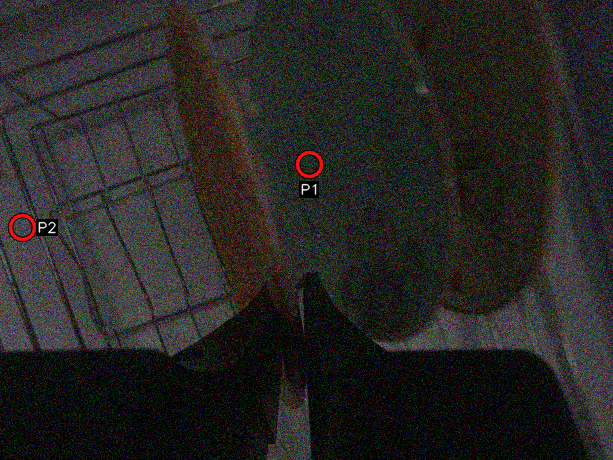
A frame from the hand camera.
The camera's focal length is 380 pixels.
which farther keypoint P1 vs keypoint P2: Keypoint P2
